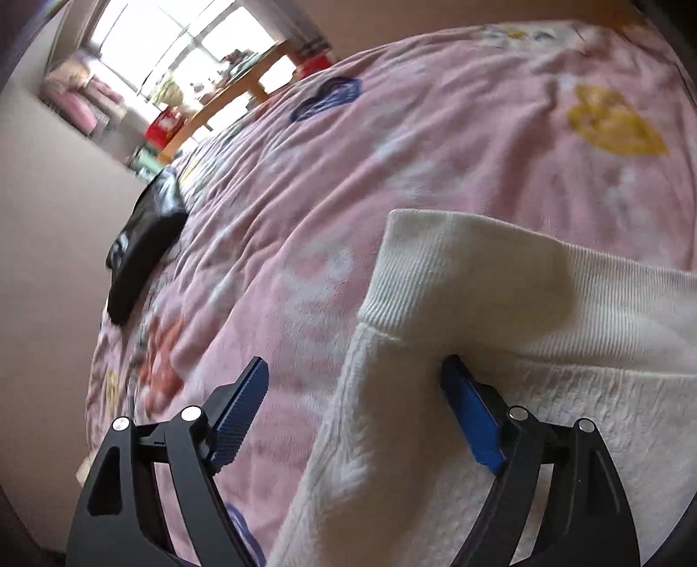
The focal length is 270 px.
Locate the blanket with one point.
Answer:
[348, 196]

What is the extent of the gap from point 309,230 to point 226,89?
4.924ft

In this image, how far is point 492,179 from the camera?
0.175 metres

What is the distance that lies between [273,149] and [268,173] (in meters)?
0.057

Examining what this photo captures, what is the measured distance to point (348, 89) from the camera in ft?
1.051

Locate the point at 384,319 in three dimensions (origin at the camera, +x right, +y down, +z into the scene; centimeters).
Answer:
(1.3, 1.0, 11.2)

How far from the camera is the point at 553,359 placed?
96 mm

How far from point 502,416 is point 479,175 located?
181 mm

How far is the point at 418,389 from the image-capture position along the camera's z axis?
0.360 feet

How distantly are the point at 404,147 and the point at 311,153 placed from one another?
123mm

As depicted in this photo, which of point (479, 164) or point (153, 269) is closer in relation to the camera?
point (479, 164)

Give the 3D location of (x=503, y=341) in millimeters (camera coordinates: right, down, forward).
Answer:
(66, 19, 105)

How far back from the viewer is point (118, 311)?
0.425 metres

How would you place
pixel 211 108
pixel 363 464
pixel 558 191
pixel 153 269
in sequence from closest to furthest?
1. pixel 363 464
2. pixel 558 191
3. pixel 153 269
4. pixel 211 108

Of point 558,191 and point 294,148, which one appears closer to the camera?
point 558,191

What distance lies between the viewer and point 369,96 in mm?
290

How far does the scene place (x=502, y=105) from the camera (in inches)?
7.55

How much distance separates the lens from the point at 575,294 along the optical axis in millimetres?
95
